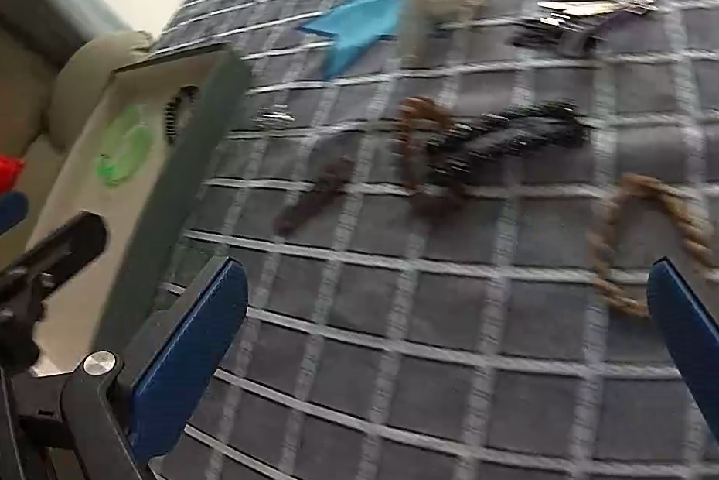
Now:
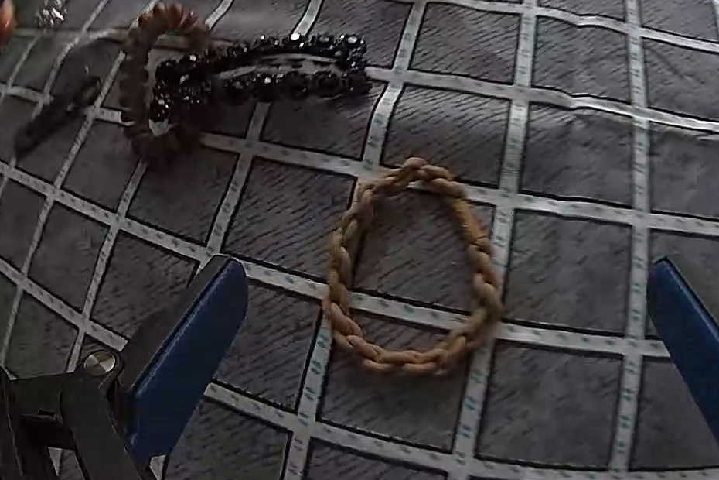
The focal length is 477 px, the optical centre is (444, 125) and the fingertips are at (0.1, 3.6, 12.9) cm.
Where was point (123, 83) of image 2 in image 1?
[397, 162]
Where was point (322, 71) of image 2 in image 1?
[559, 129]
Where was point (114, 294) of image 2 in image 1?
[423, 318]
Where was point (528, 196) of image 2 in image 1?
[709, 184]
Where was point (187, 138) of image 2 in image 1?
[461, 193]
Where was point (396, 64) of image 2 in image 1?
[597, 113]
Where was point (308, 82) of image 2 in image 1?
[552, 138]
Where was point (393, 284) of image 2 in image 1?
[637, 259]
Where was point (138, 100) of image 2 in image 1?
[413, 173]
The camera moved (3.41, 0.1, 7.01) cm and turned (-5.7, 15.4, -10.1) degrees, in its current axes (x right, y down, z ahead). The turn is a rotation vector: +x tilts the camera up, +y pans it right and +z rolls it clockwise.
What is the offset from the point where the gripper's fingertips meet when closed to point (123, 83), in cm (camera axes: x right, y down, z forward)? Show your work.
Same point in image 1: (397, 162)
Lens distortion: too large to triangulate
Depth by eye ≈ 14.5 cm
Right of the camera ≈ -11.7 cm
Down from the camera ≈ -1.6 cm
Offset = (right, down, depth) - fingertips = (-11.7, -1.6, 14.5) - (0.1, 3.6, 12.9) = (-11.8, -5.2, 1.6) cm
Is that point where the fingertips would close? no
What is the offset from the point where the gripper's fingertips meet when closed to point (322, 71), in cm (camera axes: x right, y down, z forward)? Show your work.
Same point in image 1: (559, 129)
Lens distortion: small
Without the rotation = (559, 129) rotated by (5.7, -15.4, 10.1) degrees = (431, 90)
Disparity in x = 431 - 322 = 109 px
Pixels from centre = 431 - 444 = -13 px
Depth = (focal length * move right - pixels from centre * move ahead) / disparity = (477 * 3.41 - (-13) * 7.01) / 109 = (1626.57 - (-91.13)) / 109 = 1717.7 / 109 = 15.8 cm
Right of the camera ≈ -4.2 cm
Down from the camera ≈ -1.8 cm
Offset = (right, down, depth) - fingertips = (-4.2, -1.8, 15.8) - (0.1, 3.6, 12.9) = (-4.3, -5.4, 2.9) cm
Is that point where the fingertips would close? no
